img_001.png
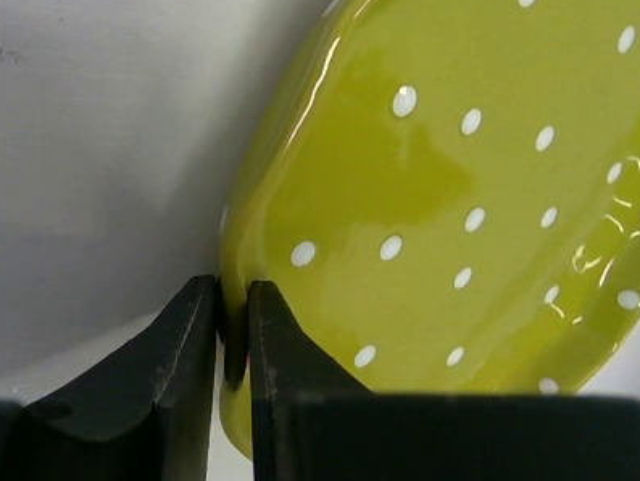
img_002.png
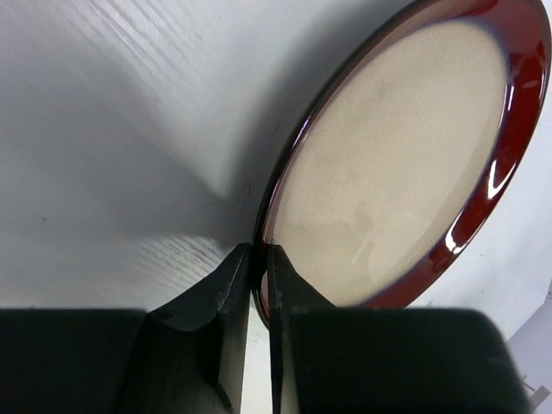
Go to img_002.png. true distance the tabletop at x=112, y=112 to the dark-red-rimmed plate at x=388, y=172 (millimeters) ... 134
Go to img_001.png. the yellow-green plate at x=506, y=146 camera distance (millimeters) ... 181
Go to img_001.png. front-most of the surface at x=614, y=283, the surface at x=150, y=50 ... surface at x=150, y=50
